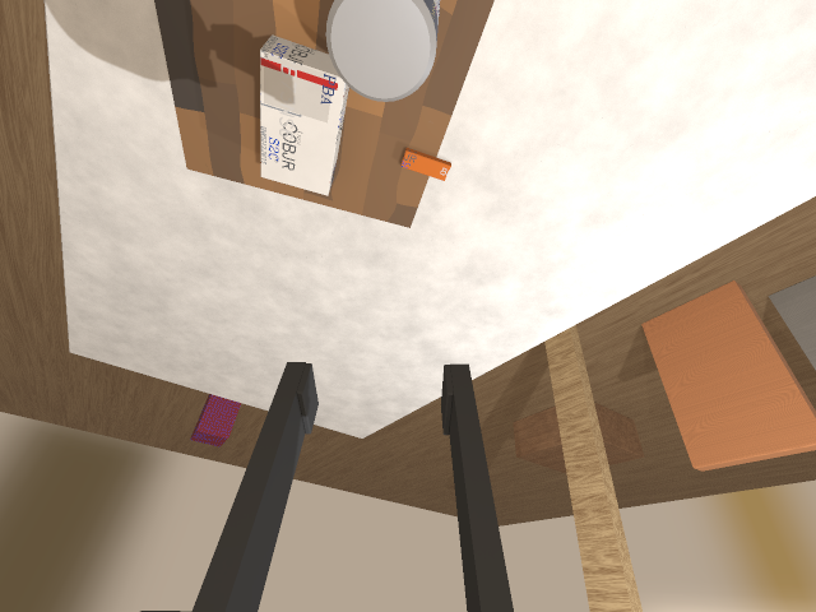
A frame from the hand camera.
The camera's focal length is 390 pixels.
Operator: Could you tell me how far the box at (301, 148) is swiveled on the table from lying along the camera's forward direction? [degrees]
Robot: approximately 13°
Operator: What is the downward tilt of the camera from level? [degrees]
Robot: approximately 38°
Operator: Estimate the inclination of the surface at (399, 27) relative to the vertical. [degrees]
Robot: approximately 90°
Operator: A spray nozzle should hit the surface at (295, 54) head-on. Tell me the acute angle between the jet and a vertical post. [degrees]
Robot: approximately 90°
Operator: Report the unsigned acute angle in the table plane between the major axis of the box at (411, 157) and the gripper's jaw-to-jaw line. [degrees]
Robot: approximately 18°
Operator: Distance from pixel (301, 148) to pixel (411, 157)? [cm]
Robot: approximately 12cm
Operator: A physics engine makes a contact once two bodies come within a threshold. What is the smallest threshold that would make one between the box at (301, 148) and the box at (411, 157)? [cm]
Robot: approximately 7cm
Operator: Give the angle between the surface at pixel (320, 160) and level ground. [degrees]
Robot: approximately 0°
